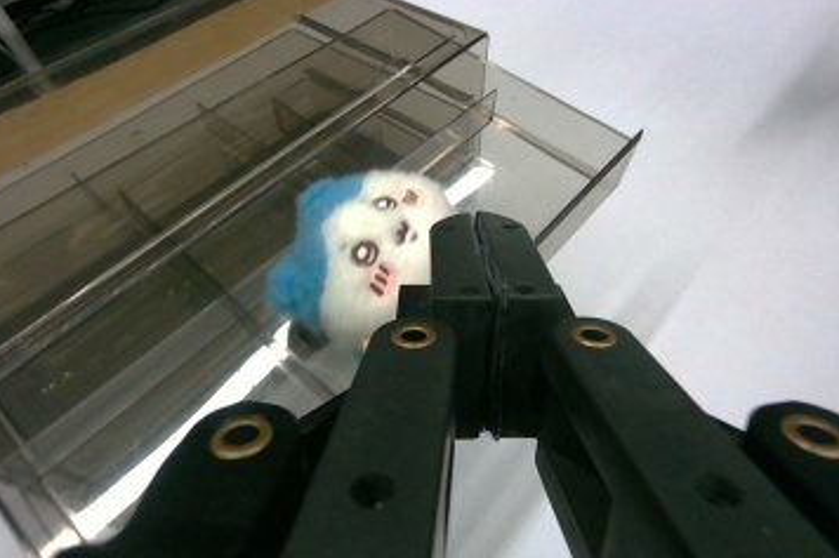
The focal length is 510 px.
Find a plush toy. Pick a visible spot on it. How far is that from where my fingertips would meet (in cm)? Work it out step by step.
Where the fingertips would meet: at (481, 284), depth ≈ 11.2 cm
Plush toy: at (368, 213), depth ≈ 15.7 cm
Ahead = object depth - fingertip depth = 15.7 - 11.2 = 4.5 cm
Right of the fingertips ≈ -3.0 cm
Down from the fingertips ≈ -2.1 cm
Straight-line distance = sqrt(ahead^2 + right^2 + down^2) = sqrt(4.5^2 + (-3.0)^2 + (-2.1)^2) = 5.8 cm
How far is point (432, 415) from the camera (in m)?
0.063
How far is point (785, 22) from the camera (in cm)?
42.1
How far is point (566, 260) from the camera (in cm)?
28.2
